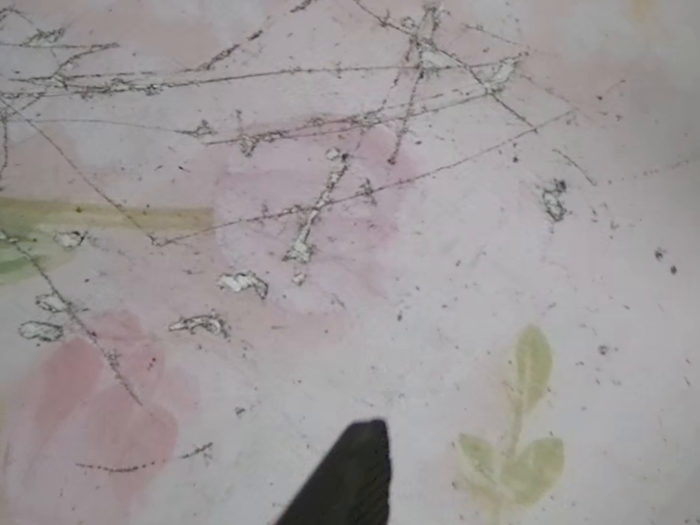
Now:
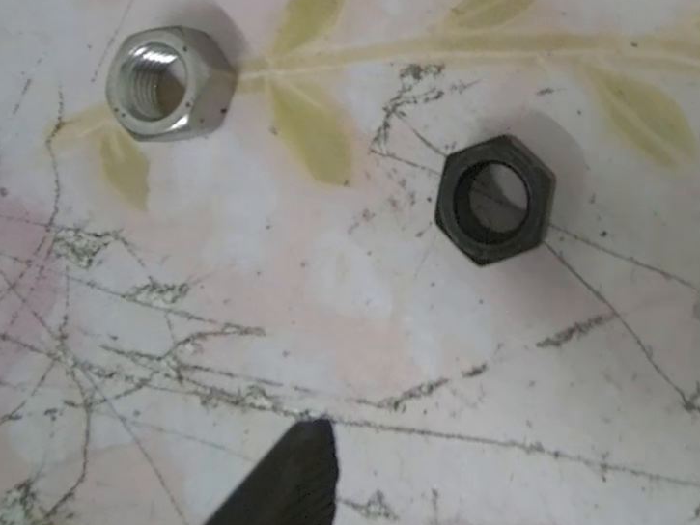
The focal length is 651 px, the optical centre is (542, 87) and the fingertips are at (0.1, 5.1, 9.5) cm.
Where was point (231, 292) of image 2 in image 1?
[93, 26]
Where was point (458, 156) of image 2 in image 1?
out of view
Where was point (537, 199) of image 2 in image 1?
out of view
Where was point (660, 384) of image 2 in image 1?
[366, 16]
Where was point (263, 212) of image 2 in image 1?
out of view
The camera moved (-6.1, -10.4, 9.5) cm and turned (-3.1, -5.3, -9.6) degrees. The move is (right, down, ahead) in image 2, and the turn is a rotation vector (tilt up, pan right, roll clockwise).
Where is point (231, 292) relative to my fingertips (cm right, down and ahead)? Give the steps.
Same point in image 1: (93, 26)
Lens distortion: small
Without the rotation = (93, 26) rotated by (3.1, 5.3, 9.6) degrees = (191, -71)
Parallax in y = -71 - 292 = -363 px
Pixels from centre = -71 - 87 = -158 px
Depth = (focal length × move down - pixels from centre × move ahead) / parallax = (651 × (-10.4) - (-158) × 9.5) / (-363) = (-6770.4 - (-1501)) / (-363) = -5269.4 / (-363) = 14.5 cm
Right of the camera ≈ -6.9 cm
Down from the camera ≈ 4.3 cm
Offset = (right, down, depth) - fingertips = (-6.9, 4.3, 14.5) - (0.1, 5.1, 9.5) = (-7.0, -0.8, 5.0) cm
Between the fingers? no
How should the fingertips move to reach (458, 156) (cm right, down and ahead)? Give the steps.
Same point in image 1: out of view, so can't triangulate
Estimated depth ≈ 13.7 cm
Right of the camera = (x - centre x) × depth / focal length = (458 - 542) × 13.7 / 651 = -1.8 cm
Down from the camera = (y - centre y) × depth / focal length = (156 - 87) × 13.7 / 651 = 1.5 cm
Offset = (right, down, depth) - fingertips = (-1.8, 1.5, 13.7) - (0.1, 5.1, 9.5) = (-1.9, -3.6, 4.2) cm
Between the fingers? no
